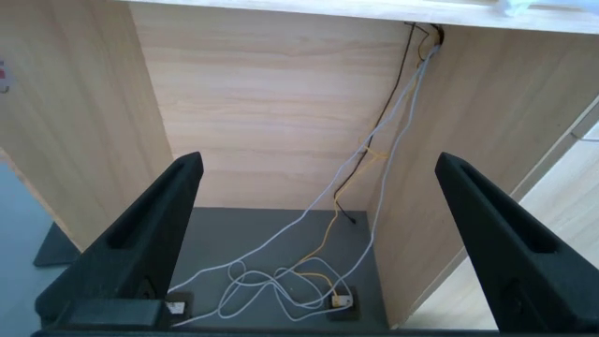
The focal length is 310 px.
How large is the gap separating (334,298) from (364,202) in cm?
37.2

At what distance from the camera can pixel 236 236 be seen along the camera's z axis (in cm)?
114.7

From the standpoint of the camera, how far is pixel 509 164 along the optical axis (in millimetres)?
532

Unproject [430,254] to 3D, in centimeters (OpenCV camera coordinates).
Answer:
(31.5, 18.3, 77.2)

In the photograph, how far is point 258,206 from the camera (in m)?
1.227

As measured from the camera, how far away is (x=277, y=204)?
1220mm

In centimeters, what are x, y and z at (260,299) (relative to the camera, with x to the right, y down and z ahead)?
(-12.4, 38.7, 102.4)

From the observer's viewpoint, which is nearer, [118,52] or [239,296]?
[118,52]

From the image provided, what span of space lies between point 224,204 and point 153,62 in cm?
57.6

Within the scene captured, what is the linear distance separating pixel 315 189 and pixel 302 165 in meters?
0.134

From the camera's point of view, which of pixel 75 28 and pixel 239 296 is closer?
pixel 75 28

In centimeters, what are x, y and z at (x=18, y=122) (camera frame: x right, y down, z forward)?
(-39.1, -8.0, 44.6)

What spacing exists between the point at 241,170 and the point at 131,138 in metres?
0.397

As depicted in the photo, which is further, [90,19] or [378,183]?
[378,183]

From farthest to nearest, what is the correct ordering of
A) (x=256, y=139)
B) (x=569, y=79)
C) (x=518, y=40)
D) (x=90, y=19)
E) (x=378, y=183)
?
(x=378, y=183), (x=256, y=139), (x=90, y=19), (x=518, y=40), (x=569, y=79)

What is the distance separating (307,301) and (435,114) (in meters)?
0.680

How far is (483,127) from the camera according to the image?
59.6cm

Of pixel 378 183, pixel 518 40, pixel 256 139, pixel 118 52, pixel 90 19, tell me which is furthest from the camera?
pixel 378 183

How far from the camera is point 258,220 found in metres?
1.194

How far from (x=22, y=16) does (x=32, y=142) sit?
17.7 centimetres

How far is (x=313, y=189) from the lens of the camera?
3.816ft

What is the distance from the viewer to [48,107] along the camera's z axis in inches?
19.57

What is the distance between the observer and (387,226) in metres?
1.026
